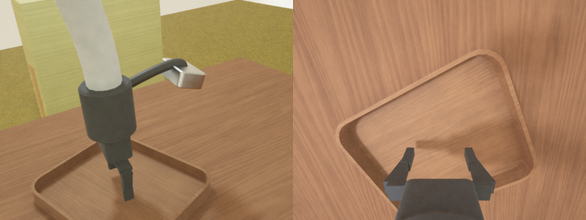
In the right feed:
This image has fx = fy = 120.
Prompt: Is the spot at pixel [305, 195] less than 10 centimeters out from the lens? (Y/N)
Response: N

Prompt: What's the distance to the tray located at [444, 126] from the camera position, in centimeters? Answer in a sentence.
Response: The camera sees the tray located at [444, 126] at a depth of 17.5 centimeters.

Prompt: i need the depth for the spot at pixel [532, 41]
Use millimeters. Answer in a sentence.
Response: The spot at pixel [532, 41] lies at roughly 144 millimeters from the camera.

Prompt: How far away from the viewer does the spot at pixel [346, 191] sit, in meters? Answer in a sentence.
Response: The spot at pixel [346, 191] lies at roughly 0.218 meters from the camera.

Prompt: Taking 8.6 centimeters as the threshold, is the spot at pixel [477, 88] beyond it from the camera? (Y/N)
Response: Y

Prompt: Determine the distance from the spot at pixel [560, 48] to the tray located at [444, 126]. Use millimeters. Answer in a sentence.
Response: The tray located at [444, 126] lies at a distance from the spot at pixel [560, 48] of about 172 millimeters.

